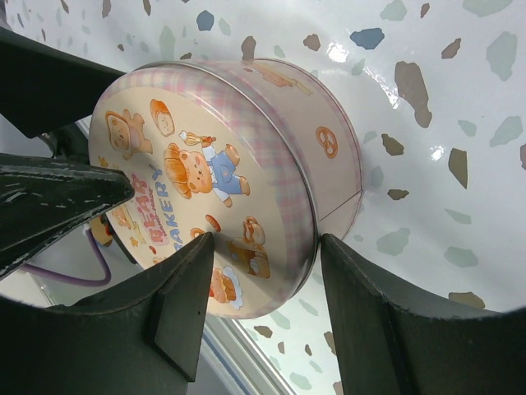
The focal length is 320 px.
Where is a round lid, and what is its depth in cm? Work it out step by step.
Pixel: (207, 164)
Opposite edges: (127, 75), (276, 307)
Size in pixels = √((276 − 127)² + (307 − 75)²) = 276 px
True size ≈ 12.0 cm
Distance from the camera = focal length × true size ÷ size in pixels = 320 × 12.0 ÷ 276 = 13.9 cm
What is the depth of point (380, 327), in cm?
7.0
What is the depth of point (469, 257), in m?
0.153
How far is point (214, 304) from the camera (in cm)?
17.2
